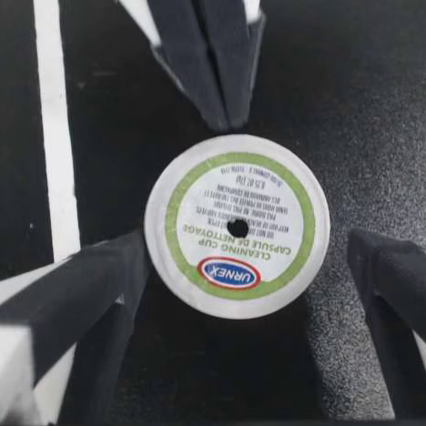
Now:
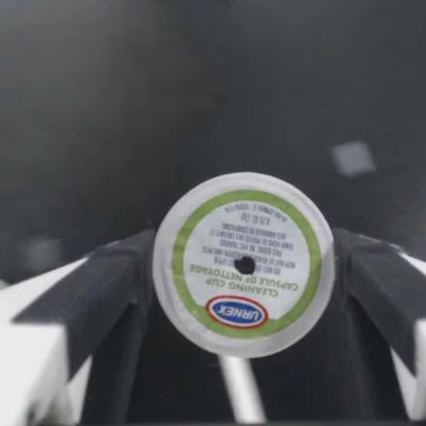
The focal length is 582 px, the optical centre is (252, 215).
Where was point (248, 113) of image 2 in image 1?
out of view
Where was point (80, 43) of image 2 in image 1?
out of view
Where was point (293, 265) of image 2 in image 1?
moved
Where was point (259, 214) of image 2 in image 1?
moved
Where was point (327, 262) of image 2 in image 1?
moved
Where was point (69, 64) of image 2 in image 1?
out of view
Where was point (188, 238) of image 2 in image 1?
moved
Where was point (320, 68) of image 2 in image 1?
out of view
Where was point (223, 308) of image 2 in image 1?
moved
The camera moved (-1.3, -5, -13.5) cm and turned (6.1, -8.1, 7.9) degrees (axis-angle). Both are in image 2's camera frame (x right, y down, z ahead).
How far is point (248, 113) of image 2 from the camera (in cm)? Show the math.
Match in image 1: out of view, so can't triangulate
Depth by eye ~ 36.4 cm
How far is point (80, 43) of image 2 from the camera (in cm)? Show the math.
Match in image 1: out of view, so can't triangulate
Depth by eye ~ 39.6 cm
